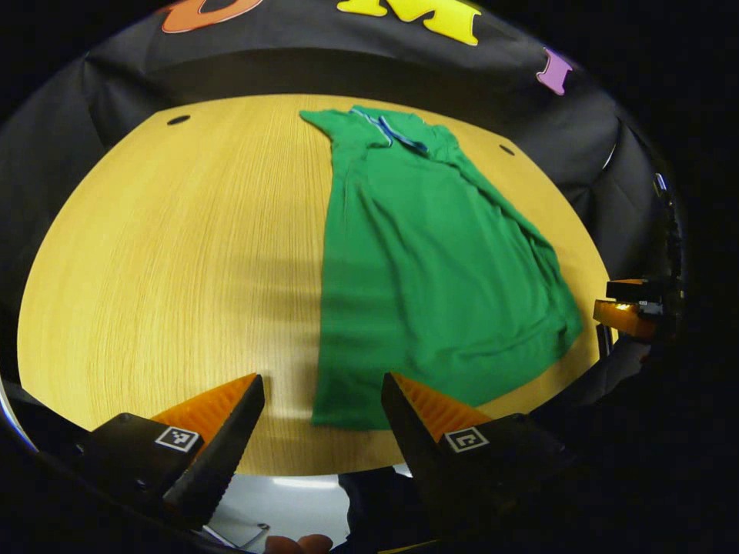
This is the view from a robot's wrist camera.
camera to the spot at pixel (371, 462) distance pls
Approx. 130 millimetres.
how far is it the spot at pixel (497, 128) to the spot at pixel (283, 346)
Approx. 821 millimetres.
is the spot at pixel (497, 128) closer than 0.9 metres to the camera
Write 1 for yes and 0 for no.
1
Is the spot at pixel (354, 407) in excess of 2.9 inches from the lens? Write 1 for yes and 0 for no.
1
